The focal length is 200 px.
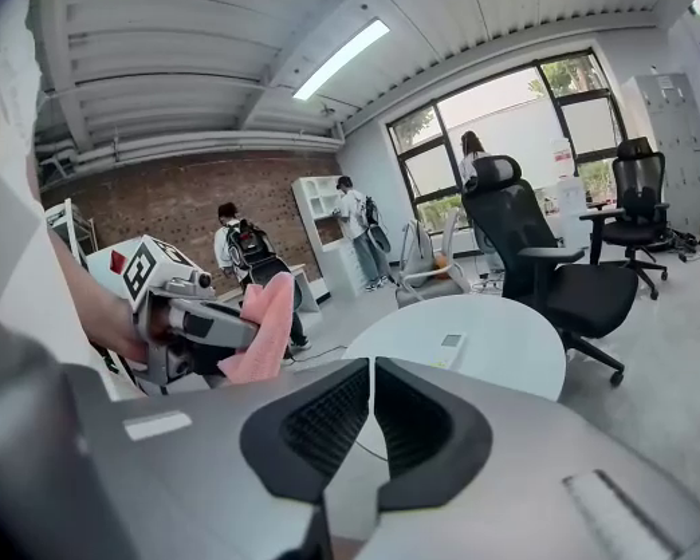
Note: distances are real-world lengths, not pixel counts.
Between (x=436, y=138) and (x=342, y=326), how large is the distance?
319.8 centimetres

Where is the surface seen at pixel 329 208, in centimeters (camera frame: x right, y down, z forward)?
(-35.9, -117.7, 321.5)

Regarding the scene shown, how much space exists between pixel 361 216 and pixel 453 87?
2.518 m

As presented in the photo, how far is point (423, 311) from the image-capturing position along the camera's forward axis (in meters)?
0.584

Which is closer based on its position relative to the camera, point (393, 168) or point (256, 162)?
point (256, 162)

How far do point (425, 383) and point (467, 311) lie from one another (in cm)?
49.2

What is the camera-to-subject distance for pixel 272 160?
2782 mm

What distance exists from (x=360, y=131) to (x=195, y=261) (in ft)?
11.181

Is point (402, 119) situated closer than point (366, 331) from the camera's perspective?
No

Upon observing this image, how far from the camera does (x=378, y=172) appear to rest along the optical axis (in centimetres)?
332.7

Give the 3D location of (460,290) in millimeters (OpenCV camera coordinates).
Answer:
(679, 72, 1138)

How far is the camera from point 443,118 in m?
2.403

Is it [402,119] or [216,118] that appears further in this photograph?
[402,119]

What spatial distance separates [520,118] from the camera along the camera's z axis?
167.1 centimetres

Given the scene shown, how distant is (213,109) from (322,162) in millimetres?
2072

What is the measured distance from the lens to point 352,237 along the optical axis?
9.555 feet

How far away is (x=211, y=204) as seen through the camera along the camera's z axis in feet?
7.339

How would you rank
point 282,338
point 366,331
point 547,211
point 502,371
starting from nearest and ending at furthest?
1. point 282,338
2. point 502,371
3. point 366,331
4. point 547,211

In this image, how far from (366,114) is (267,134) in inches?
69.81

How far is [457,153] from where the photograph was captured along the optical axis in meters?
2.508

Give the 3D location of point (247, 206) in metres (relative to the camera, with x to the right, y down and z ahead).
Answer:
(-1.432, -0.974, 2.565)

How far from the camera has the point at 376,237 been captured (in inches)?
111.42

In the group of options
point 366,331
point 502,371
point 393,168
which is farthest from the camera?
point 393,168
